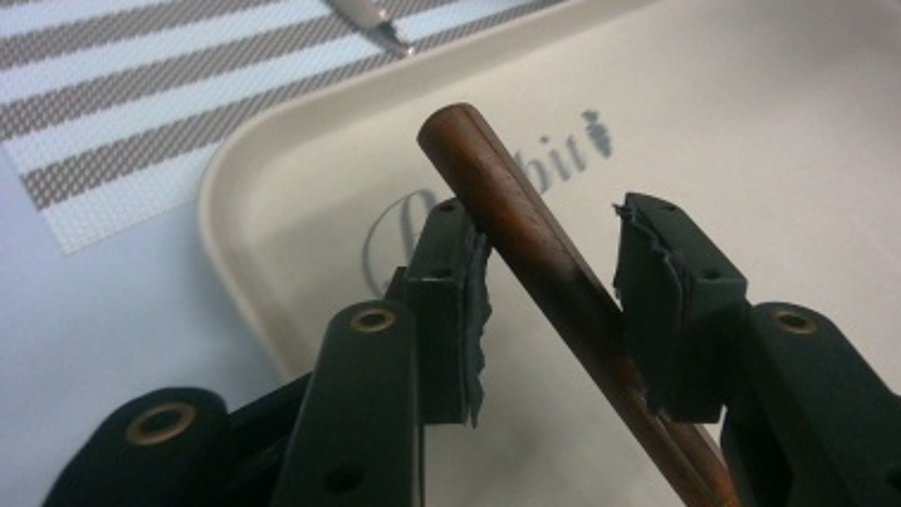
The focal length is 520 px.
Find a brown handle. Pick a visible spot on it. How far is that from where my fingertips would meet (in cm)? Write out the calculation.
Where the fingertips would meet: at (548, 256), depth ~ 11.4 cm
Brown handle: at (531, 234), depth ~ 9.0 cm
Forward = object depth - fingertip depth = 9.0 - 11.4 = -2.4 cm
Right of the fingertips ~ -0.5 cm
Down from the fingertips ~ -0.5 cm
Straight-line distance = sqrt(forward**2 + right**2 + down**2) = sqrt((-2.4)**2 + (-0.5)**2 + (-0.5)**2) = 2.5 cm
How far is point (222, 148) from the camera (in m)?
0.130
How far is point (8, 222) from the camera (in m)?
0.122
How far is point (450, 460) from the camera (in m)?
0.122
